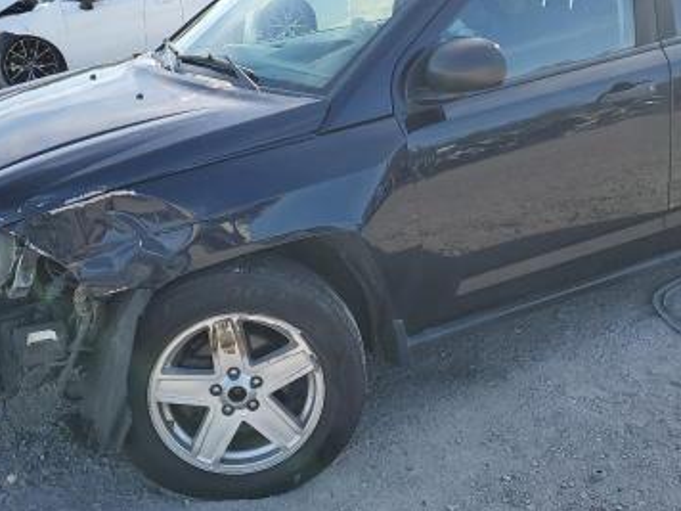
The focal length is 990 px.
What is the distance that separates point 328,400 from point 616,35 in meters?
1.80

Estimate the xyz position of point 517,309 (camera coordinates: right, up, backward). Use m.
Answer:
(0.66, -0.20, -3.69)

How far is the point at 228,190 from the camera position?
121 inches

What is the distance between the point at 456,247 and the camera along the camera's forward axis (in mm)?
3455

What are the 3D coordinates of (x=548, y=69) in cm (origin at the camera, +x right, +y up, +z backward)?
(77, 69, -360)

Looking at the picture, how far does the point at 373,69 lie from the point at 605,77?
0.96 meters

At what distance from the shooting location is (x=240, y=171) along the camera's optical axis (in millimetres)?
3093

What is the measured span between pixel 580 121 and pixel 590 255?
54cm

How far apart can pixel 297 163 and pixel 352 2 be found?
0.93m

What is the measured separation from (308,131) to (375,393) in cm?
124

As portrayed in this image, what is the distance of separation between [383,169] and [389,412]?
1.05m

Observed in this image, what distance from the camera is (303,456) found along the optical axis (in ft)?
10.9

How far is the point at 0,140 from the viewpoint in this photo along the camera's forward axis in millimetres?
3471

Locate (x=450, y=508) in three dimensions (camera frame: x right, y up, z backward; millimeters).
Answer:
(357, -810, -3234)

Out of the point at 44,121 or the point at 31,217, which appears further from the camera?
the point at 44,121

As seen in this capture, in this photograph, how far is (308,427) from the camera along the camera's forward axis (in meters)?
3.32

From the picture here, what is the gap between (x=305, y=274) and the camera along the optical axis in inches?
128

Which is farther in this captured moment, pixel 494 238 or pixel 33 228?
pixel 494 238

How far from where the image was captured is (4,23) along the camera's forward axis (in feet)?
32.8

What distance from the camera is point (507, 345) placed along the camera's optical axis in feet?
14.0
